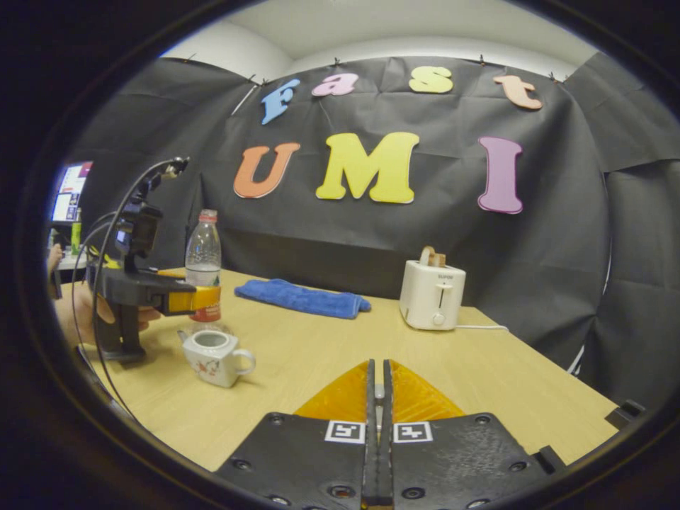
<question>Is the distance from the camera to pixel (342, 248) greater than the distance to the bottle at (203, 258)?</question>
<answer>yes</answer>
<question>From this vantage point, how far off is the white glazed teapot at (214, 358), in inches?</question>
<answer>7.8 in</answer>
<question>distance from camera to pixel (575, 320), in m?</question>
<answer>0.436 m</answer>
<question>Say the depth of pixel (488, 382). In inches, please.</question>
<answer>9.2 in</answer>
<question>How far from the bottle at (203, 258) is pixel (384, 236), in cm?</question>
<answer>56.0 cm</answer>
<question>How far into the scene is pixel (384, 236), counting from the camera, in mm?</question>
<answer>729 mm</answer>
